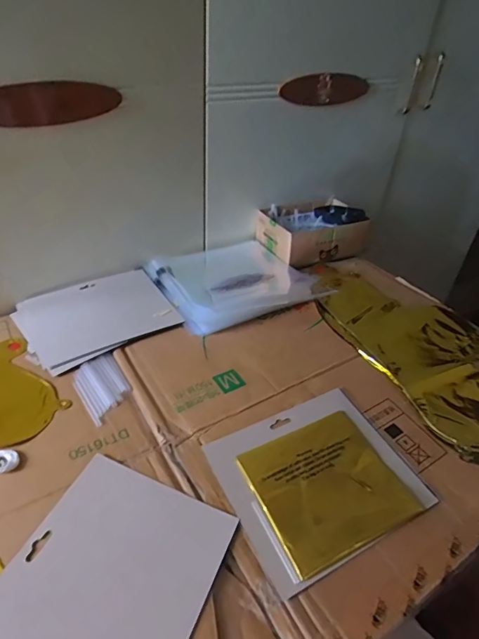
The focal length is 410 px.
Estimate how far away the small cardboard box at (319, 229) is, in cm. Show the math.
Opposite edges: (255, 238), (369, 225)
Real span ≈ 22.7 cm
Span in the image = sqrt((369 - 255)^2 + (238 - 225)^2) = 115 px
Depth = focal length * real span / span in the image = 410 * 22.7 / 115 = 80.9 cm
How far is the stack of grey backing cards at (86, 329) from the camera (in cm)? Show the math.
Opposite edges: (28, 346), (159, 290)
Real span ≈ 21.4 cm
Span in the image = sqrt((159 - 28)^2 + (346 - 290)^2) = 142 px
Depth = focal length * real span / span in the image = 410 * 21.4 / 142 = 61.8 cm
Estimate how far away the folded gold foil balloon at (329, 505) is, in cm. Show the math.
Opposite edges: (283, 550), (406, 485)
Real span ≈ 14.5 cm
Span in the image = sqrt((406 - 283)^2 + (550 - 485)^2) = 139 px
Depth = focal length * real span / span in the image = 410 * 14.5 / 139 = 42.8 cm
